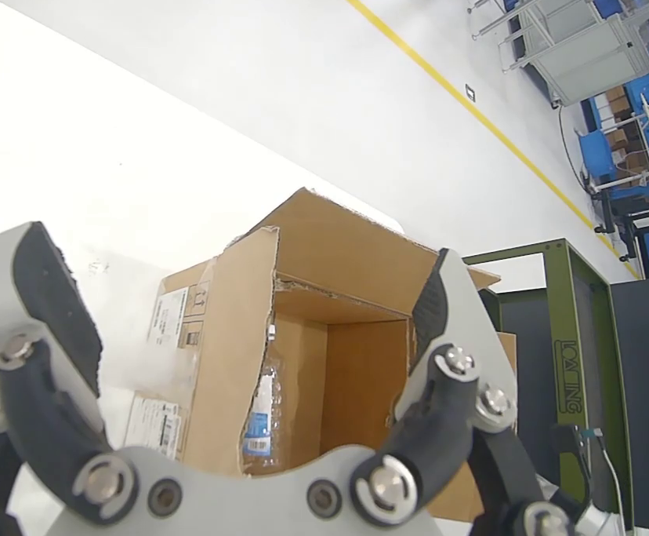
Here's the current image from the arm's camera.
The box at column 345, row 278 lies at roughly 0.42 m from the camera.
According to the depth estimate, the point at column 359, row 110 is 1.89 m from the camera.
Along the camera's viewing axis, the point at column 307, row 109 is 1.63 m out.
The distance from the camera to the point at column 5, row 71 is 0.35 m.
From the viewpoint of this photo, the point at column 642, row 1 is 3.44 m away.
